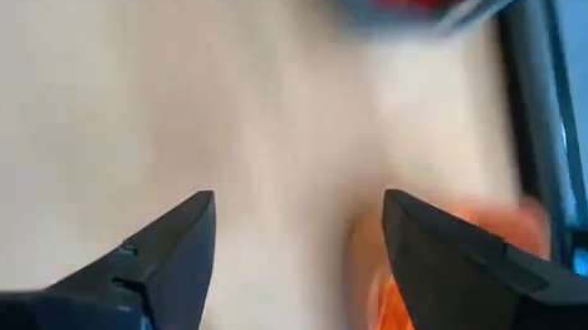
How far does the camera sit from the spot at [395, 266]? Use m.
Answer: Close to 0.102 m.
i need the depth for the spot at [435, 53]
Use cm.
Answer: Roughly 27.4 cm from the viewpoint.
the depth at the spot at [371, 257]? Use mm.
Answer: Looks like 225 mm.
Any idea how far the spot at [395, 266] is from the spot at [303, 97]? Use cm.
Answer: The distance is about 15.1 cm.
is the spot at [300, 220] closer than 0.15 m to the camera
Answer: Nope.
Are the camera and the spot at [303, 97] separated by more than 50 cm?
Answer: Nope.
